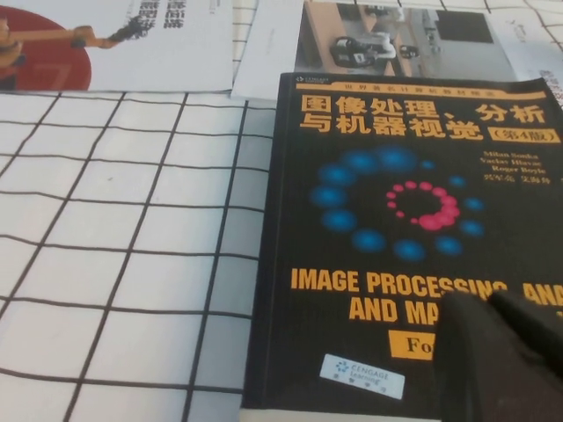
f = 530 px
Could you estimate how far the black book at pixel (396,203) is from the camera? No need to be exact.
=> 0.28 metres
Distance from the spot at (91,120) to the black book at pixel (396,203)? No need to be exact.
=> 0.24 metres
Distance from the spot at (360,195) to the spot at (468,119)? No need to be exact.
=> 0.11 metres
